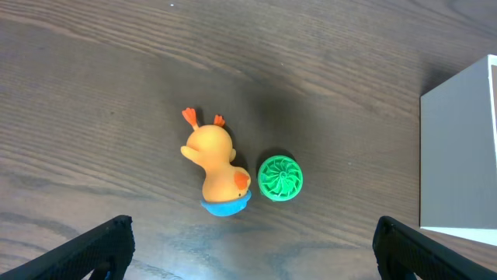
1. Compute the offset of the green ball from the fingertips (where they meet when closed) in the camera frame, x right, y up, z backward, in centimeters.
(3.5, -0.6, -18.7)
2. Taking the point where the gripper's fingers meet when closed as the origin, give the x, y, z location of the orange rubber duck in centimeters along the camera axes, x right, y up, z backward.
(-4.2, 2.2, -17.3)
